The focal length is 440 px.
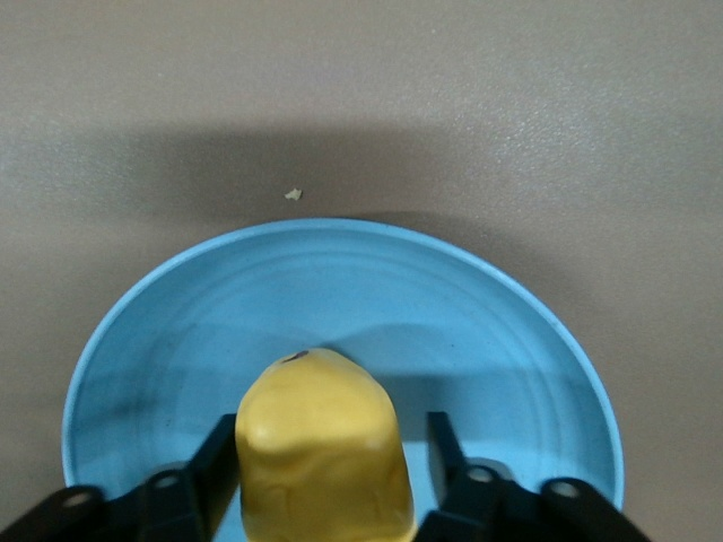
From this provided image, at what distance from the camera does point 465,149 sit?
0.484ft

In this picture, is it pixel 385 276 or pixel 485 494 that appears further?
pixel 385 276

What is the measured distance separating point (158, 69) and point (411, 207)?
0.099 metres

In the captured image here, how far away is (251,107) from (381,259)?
6.9 centimetres

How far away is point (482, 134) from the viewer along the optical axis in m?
0.146

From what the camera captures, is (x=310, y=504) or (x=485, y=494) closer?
(x=485, y=494)

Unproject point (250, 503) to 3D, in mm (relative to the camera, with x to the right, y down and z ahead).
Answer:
(-34, 69, 129)

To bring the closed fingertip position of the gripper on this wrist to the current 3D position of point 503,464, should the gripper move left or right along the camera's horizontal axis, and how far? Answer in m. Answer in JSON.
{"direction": "right", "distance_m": 0.065}

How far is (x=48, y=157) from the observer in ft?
0.523

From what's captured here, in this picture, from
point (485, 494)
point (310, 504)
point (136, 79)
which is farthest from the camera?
point (136, 79)

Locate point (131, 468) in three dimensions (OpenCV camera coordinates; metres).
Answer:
(-0.093, 0.078, 0.174)

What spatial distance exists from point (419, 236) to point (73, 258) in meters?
0.134

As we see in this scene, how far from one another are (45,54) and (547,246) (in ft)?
0.614

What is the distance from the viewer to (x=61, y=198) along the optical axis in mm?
163

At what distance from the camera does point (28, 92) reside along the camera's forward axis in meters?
0.154

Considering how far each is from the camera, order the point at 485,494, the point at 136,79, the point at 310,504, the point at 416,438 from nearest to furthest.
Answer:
the point at 485,494 < the point at 310,504 < the point at 136,79 < the point at 416,438

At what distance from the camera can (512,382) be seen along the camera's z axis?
162 millimetres

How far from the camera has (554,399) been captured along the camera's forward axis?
6.20 inches

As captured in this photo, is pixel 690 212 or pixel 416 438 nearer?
pixel 690 212

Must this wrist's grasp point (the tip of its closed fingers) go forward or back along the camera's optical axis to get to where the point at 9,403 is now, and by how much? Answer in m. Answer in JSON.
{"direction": "forward", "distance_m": 0.023}

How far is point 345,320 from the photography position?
163 millimetres

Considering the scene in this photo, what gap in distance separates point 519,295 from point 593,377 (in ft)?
0.118

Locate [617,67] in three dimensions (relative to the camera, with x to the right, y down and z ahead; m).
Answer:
(0.081, -0.066, 0.138)

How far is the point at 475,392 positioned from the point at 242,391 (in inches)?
3.58

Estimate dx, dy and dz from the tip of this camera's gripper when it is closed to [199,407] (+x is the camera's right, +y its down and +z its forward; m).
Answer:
(-0.056, -0.006, 0.011)

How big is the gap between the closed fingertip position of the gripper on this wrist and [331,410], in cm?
3.7

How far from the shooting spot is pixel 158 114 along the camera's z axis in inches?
6.01
